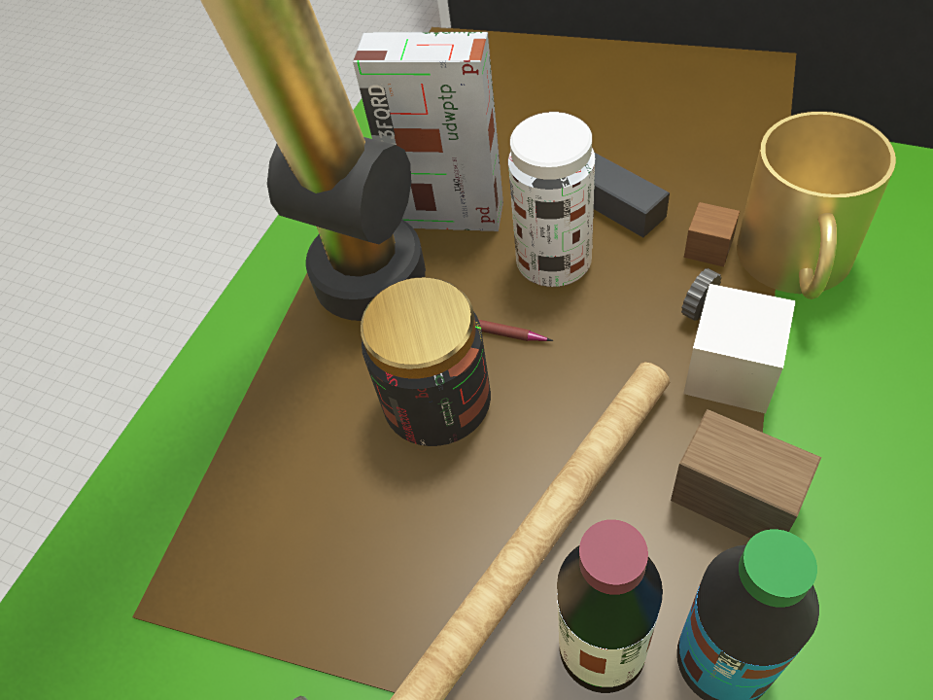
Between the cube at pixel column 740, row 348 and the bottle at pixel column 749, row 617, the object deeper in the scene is the cube.
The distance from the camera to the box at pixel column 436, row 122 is 0.598 metres.
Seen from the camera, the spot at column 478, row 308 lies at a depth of 0.638 metres.
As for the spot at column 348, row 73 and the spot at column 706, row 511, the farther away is the spot at column 348, row 73.
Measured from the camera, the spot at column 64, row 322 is 1.799 metres away.
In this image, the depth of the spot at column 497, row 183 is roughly 0.659 metres.
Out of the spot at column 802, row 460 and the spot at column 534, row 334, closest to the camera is the spot at column 802, row 460.
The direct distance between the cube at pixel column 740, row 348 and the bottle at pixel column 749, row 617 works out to 0.211 metres.
